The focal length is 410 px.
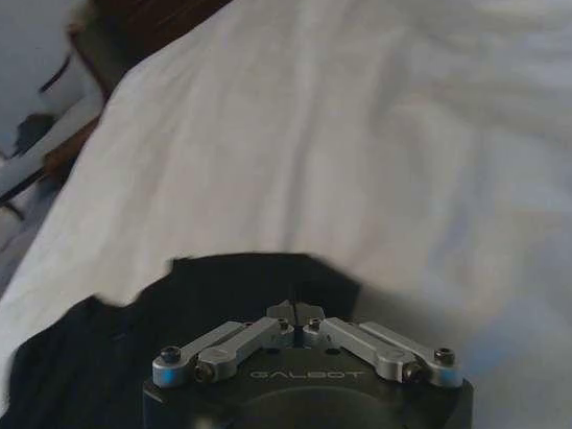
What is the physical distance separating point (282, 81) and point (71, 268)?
469 millimetres

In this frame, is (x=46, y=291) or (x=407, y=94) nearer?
(x=407, y=94)

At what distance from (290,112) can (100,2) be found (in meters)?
2.654

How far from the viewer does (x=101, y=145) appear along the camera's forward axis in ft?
3.583

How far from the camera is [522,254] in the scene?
278 millimetres

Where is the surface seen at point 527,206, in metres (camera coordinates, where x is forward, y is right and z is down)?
(0.299, 0.174, -0.006)

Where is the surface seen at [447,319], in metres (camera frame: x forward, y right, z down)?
(0.280, 0.110, 0.072)

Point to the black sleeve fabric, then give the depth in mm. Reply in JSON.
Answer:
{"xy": [236, 279], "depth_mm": 417}

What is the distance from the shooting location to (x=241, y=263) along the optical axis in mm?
427

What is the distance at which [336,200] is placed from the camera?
0.409m

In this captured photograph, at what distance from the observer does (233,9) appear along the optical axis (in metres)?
1.170

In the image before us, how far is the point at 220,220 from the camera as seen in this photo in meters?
0.511

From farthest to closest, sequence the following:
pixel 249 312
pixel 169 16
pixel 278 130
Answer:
pixel 169 16
pixel 278 130
pixel 249 312

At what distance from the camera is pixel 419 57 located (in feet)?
1.548

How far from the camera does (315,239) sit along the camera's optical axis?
0.398m

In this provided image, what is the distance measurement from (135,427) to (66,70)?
11.895ft

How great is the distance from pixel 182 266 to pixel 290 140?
0.207 m

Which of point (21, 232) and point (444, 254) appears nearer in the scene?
point (444, 254)
